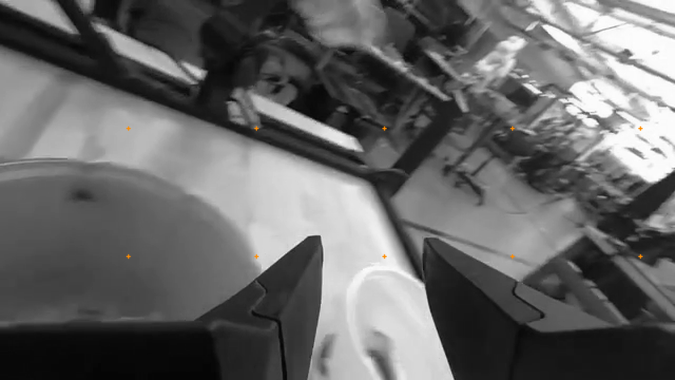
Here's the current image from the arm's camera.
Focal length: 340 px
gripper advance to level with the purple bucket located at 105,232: 4.8 in.
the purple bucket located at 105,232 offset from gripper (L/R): 7.0 in to the left.
